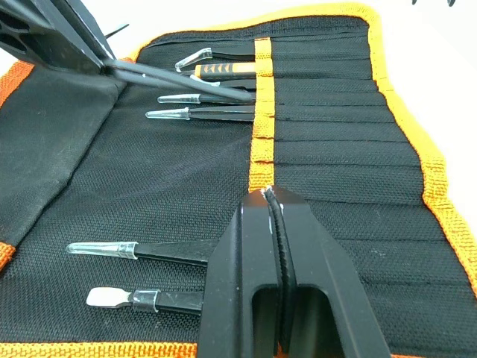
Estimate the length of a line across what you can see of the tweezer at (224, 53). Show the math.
Physical size ≈ 4.9 cm
Endpoints: (177, 62), (254, 49)
Size in the image = sqrt((254 - 177)^2 + (62 - 49)^2) = 78 px
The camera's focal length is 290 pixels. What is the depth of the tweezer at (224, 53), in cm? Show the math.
Distance from the camera = focal length * physical size / size in the image = 290 * 4.9 / 78 = 18.2 cm
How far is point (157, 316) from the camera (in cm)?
8.8
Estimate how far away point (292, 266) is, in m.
0.06
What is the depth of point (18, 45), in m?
0.11
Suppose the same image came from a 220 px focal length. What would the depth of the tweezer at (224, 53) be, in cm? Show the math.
Distance from the camera = focal length * physical size / size in the image = 220 * 4.9 / 78 = 13.8 cm
